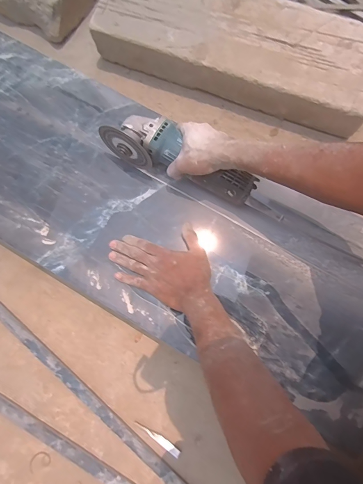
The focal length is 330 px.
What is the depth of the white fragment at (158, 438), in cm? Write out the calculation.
Edges: (138, 423), (179, 456)
Real span ≈ 9.9 cm
Apparent span = sqrt((179 - 138)^2 + (456 - 423)^2) = 53 px
Depth = focal length * real span / apparent span = 330 * 9.9 / 53 = 61.6 cm
